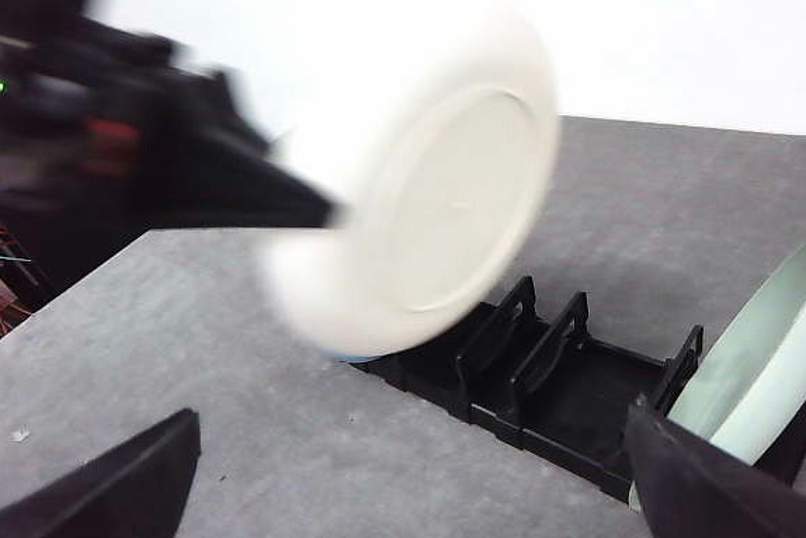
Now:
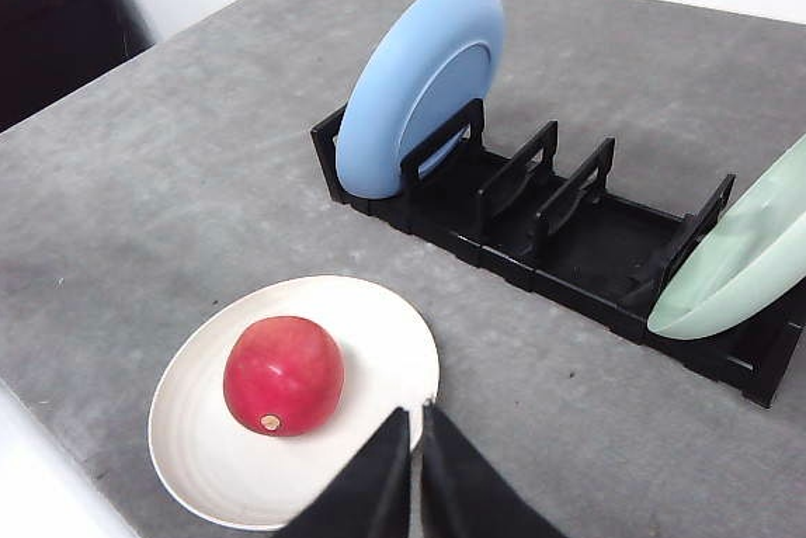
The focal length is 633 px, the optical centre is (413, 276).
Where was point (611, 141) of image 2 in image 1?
[581, 294]
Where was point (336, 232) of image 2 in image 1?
[336, 393]
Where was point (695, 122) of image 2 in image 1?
[677, 250]
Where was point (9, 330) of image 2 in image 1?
hidden
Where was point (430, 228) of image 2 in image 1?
[422, 385]
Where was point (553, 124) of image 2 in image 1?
[527, 279]
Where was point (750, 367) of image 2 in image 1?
hidden
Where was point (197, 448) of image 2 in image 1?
out of view
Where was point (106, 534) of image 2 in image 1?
out of view
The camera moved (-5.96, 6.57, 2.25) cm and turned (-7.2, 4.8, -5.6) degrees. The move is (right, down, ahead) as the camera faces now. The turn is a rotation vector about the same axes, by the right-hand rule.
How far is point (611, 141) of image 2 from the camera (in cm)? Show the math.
In image 1: (581, 294)
Lens distortion: small
Corrected for the turn = (581, 294) rotated by (7.2, -4.8, 5.6) degrees = (527, 228)
Disparity in y = 228 − 141 = 87 px
Pixels from centre = 228 − 276 = -48 px
Depth = (focal length × move down − pixels from centre × move ahead) / disparity = (633 × 6.57 − (-48) × 2.25) / 87 = (4158.81 − (-108)) / 87 = 4266.81 / 87 = 49.0 cm
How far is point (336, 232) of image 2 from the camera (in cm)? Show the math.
In image 1: (336, 393)
Lens distortion: small
Corrected for the turn = (336, 393) rotated by (7.2, -4.8, 5.6) degrees = (276, 303)
Disparity in y = 303 − 232 = 71 px
Pixels from centre = 303 − 276 = 27 px
Depth = (focal length × move down − pixels from centre × move ahead) / disparity = (633 × 6.57 − 27 × 2.25) / 71 = (4158.81 − 60.75) / 71 = 4098.06 / 71 = 57.7 cm
